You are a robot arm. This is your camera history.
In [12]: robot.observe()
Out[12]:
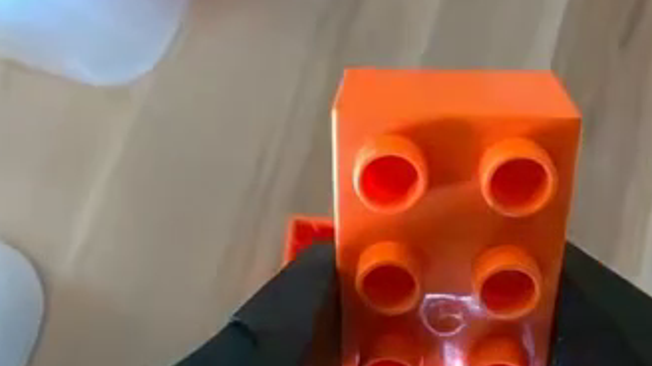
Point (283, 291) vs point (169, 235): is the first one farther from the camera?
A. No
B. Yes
A. No

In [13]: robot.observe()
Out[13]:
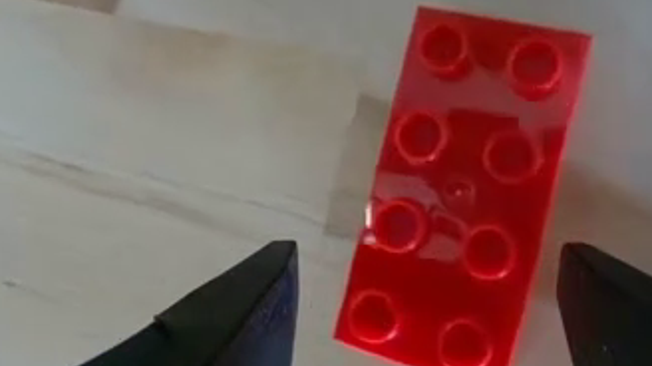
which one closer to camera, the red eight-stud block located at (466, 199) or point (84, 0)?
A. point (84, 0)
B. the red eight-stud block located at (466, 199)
B. the red eight-stud block located at (466, 199)

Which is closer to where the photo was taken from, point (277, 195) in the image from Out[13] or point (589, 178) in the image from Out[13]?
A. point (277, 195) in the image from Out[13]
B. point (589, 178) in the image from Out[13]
B. point (589, 178) in the image from Out[13]

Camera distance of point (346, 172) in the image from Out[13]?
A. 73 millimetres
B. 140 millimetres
B. 140 millimetres

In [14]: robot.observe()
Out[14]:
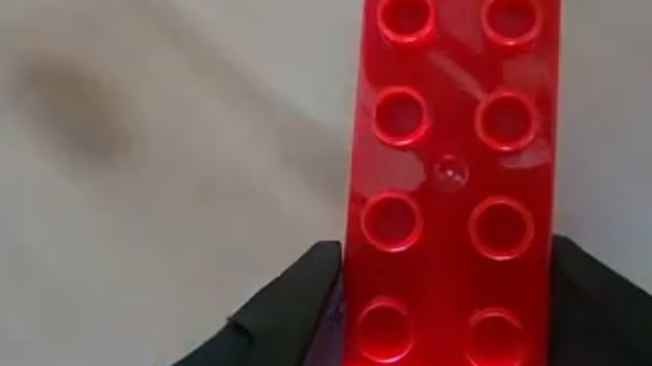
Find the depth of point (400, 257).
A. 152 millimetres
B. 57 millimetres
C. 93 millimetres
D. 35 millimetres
C. 93 millimetres

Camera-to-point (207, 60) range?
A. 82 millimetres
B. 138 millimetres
B. 138 millimetres

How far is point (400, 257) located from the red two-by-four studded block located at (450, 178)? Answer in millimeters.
14 millimetres

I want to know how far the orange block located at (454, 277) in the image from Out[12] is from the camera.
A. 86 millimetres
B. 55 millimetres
A. 86 millimetres

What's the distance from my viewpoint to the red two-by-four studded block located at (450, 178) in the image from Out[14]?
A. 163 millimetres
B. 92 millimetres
B. 92 millimetres

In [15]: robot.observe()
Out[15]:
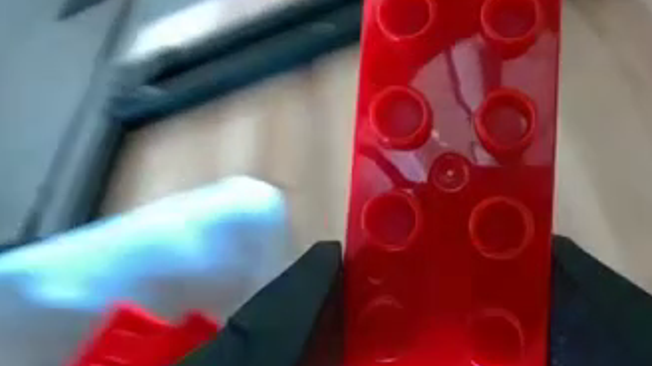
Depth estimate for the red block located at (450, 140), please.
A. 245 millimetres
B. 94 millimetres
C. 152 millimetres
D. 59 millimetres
B. 94 millimetres

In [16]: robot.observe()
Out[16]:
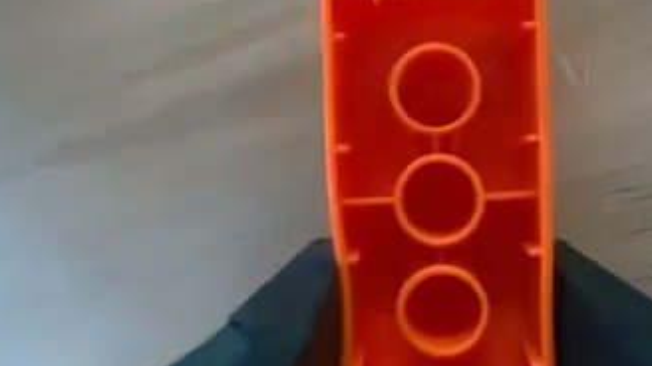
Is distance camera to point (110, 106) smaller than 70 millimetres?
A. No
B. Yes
A. No

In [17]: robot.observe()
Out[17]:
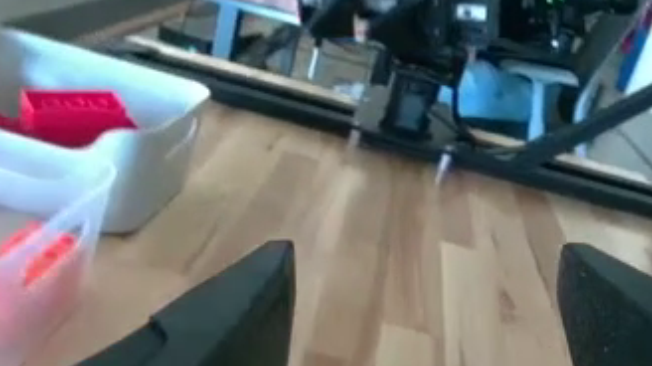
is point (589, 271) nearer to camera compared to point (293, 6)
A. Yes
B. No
A. Yes

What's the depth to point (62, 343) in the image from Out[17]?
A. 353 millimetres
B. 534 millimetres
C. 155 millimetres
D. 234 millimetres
A. 353 millimetres

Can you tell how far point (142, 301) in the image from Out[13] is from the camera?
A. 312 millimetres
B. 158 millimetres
B. 158 millimetres

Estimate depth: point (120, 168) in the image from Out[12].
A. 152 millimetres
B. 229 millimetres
B. 229 millimetres

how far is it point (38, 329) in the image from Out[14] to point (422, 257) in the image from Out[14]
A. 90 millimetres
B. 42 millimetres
A. 90 millimetres

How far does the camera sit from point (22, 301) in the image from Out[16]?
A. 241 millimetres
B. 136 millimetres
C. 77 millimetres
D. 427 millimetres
B. 136 millimetres

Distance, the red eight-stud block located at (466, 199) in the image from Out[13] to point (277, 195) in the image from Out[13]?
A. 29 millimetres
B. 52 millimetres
B. 52 millimetres

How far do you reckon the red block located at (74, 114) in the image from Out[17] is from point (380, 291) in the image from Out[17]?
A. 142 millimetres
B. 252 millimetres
B. 252 millimetres

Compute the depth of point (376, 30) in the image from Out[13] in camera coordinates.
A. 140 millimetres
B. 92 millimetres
A. 140 millimetres

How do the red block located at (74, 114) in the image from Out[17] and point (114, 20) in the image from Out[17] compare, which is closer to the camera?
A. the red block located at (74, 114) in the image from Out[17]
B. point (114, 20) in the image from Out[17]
A. the red block located at (74, 114) in the image from Out[17]

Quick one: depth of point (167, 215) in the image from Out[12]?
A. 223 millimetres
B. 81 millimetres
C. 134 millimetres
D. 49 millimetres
A. 223 millimetres

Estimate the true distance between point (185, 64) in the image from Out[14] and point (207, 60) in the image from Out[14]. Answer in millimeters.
5 millimetres

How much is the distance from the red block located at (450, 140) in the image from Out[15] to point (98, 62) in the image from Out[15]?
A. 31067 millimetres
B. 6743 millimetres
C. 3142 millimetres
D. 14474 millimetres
C. 3142 millimetres

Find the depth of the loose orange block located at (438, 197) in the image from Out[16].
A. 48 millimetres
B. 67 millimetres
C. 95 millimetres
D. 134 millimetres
C. 95 millimetres

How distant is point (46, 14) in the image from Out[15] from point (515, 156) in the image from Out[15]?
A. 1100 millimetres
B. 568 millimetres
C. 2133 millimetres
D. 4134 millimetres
D. 4134 millimetres

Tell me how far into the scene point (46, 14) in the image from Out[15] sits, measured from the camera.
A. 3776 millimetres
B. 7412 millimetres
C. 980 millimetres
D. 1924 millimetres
A. 3776 millimetres

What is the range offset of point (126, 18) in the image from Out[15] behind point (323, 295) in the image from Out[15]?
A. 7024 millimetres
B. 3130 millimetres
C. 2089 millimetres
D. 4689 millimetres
B. 3130 millimetres

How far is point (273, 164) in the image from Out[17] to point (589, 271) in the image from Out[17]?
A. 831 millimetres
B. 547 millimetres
B. 547 millimetres

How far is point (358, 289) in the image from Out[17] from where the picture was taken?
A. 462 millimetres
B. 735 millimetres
A. 462 millimetres

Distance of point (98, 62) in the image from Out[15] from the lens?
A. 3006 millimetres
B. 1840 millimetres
A. 3006 millimetres

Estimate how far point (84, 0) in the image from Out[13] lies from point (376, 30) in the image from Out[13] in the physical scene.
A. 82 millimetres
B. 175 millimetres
A. 82 millimetres

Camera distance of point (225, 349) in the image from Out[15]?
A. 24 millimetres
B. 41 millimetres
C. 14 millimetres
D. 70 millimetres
D. 70 millimetres

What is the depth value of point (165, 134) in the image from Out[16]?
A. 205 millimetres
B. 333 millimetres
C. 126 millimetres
C. 126 millimetres

